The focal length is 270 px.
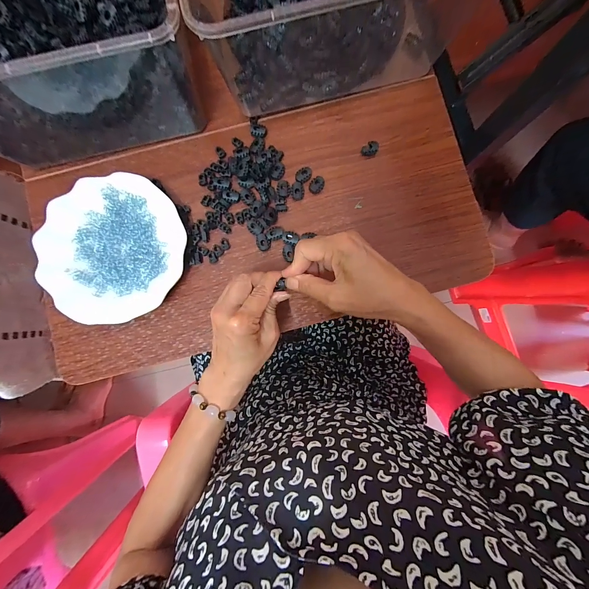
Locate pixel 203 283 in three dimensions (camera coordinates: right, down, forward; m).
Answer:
(-0.121, -0.014, 0.361)

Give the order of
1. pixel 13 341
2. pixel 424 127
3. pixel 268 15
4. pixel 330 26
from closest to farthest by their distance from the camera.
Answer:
pixel 268 15, pixel 330 26, pixel 424 127, pixel 13 341

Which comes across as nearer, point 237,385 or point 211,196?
point 237,385

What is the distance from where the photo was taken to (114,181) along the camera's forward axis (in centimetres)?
34.7

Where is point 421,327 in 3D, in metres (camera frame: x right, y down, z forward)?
(0.119, 0.031, 0.253)

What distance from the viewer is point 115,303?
34.1 centimetres

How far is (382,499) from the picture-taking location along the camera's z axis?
7.16 inches

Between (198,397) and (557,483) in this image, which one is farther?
(198,397)

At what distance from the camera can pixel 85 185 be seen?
347mm

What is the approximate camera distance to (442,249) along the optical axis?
0.354 m

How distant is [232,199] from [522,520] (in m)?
0.401

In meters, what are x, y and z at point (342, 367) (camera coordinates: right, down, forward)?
(0.078, 0.120, 0.446)

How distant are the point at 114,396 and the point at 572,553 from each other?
101.6 cm

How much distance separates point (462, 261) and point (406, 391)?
0.240 meters

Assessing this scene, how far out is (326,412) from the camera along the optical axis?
0.274m

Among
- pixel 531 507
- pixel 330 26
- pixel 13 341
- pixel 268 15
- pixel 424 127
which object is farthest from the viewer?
pixel 13 341

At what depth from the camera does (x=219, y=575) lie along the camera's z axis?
168 millimetres

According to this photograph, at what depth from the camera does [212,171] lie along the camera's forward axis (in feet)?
1.197

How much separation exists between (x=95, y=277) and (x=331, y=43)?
0.409m

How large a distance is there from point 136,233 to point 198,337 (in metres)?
0.156

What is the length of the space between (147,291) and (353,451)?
297 millimetres

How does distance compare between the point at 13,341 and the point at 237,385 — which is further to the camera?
the point at 13,341

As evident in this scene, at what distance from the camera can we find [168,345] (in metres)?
0.355
